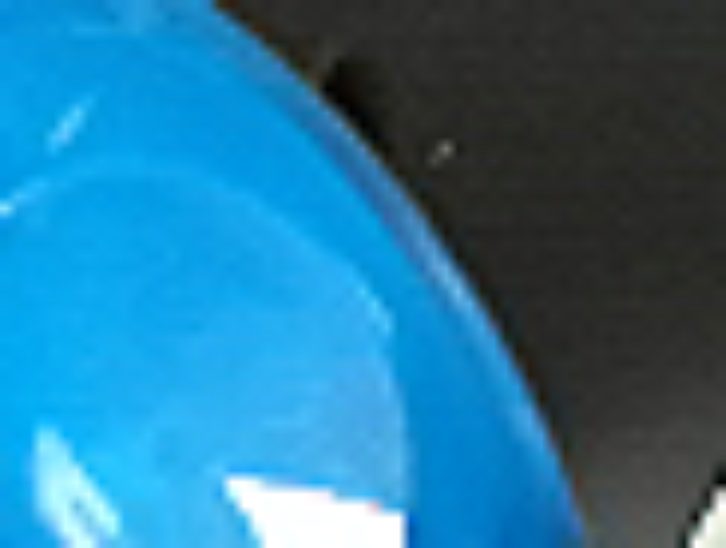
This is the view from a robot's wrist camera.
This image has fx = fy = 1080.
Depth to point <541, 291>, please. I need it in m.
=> About 0.398 meters.
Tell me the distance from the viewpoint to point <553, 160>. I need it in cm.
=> About 40.8 centimeters.
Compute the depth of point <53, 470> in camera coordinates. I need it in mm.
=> 196 millimeters from the camera.
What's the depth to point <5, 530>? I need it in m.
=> Depth: 0.200 meters.
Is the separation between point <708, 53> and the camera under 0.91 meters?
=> Yes
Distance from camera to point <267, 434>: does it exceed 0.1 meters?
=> Yes
